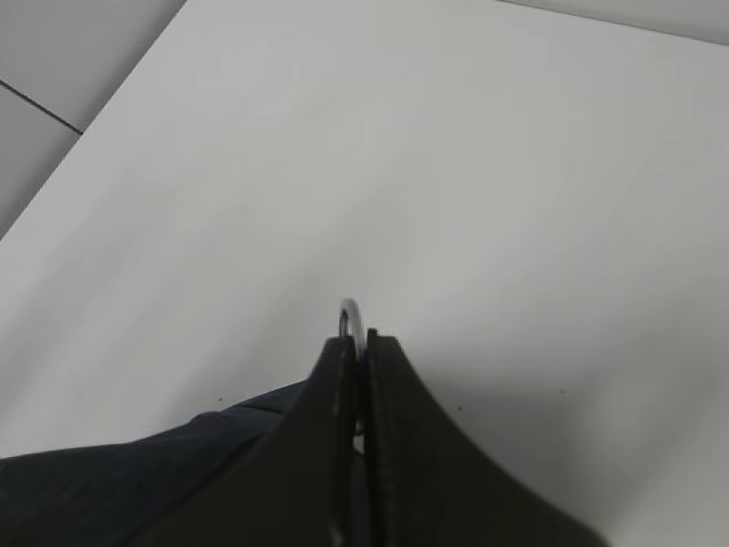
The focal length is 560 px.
> please estimate depth for point (709,270)
[cm]
Its depth is about 25.7 cm.
> What distance is point (1,307) from the camera at in cm?
The depth is 60.7 cm.
> Between point (666,336) and point (335,166), how much farther out is the latter in cm?
by 17.0 cm
> Order point (461,34) and point (81,75) by distance to the camera: which is closest?
Point (461,34) is closer.
